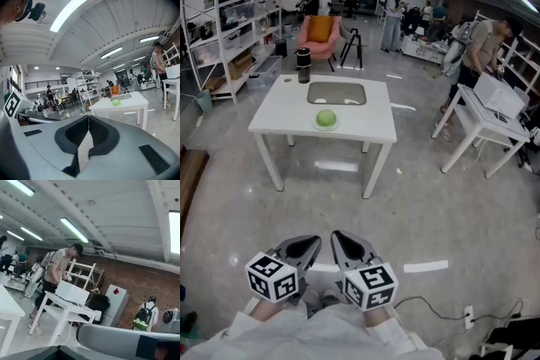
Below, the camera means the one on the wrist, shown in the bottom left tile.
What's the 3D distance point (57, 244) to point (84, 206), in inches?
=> roughly 131.3 inches
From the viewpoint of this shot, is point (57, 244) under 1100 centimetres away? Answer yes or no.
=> Yes
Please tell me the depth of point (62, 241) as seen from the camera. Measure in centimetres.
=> Maybe 562.4 centimetres.
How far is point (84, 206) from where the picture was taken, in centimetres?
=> Somewhere near 304.5 centimetres.
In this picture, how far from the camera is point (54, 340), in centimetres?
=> Maybe 155.8 centimetres.
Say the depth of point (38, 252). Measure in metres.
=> I'd say 6.190 metres.
